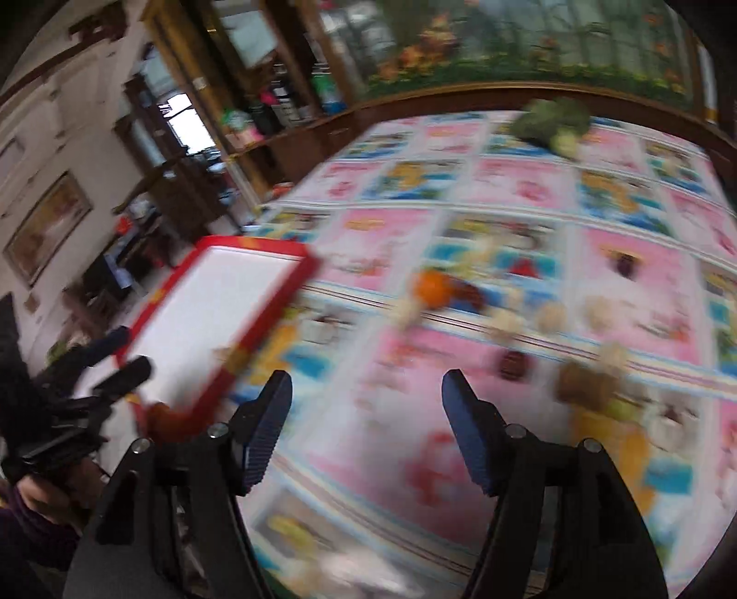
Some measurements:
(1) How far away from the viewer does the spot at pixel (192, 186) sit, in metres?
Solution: 2.98 m
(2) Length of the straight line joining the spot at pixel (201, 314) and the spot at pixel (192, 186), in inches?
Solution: 146 in
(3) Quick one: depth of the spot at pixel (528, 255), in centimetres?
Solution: 21 cm
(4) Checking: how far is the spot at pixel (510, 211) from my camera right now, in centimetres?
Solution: 26 cm
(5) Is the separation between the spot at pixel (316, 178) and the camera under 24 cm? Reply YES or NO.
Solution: NO
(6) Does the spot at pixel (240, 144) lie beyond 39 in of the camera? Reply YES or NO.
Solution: YES
